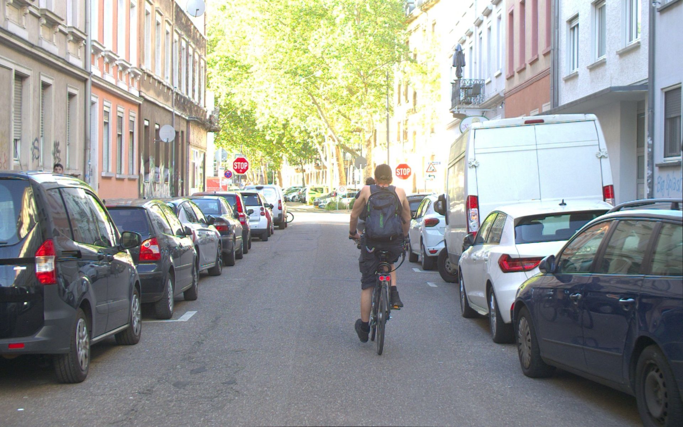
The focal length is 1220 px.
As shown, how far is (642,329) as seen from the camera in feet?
26.5

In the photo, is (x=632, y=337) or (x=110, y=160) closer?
(x=632, y=337)

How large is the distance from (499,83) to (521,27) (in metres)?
5.26

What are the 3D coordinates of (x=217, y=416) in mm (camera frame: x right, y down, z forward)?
(-830, 1404, 8295)

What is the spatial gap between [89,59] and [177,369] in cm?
2020

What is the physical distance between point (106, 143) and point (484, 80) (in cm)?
1956

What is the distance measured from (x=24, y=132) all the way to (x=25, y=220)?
1513 cm

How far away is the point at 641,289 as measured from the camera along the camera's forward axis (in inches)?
316

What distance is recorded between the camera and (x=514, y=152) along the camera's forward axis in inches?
646

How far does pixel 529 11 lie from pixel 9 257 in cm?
2958

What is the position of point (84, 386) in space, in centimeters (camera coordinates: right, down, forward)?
(-202, 140, 970)

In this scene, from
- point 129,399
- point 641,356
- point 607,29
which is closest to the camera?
point 641,356

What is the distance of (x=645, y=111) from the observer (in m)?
23.8

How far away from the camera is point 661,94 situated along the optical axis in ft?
70.2

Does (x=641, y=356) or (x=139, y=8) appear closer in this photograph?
(x=641, y=356)

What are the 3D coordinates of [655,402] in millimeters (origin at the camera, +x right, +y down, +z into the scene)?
(2016, 1221, 7768)

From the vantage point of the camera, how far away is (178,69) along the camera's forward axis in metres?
46.7

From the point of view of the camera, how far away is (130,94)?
1404 inches

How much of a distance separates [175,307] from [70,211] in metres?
4.78

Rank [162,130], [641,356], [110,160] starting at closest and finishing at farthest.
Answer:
[641,356] → [110,160] → [162,130]

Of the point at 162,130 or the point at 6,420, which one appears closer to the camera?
the point at 6,420

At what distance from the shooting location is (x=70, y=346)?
364 inches

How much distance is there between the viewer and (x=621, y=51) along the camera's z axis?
24725 mm
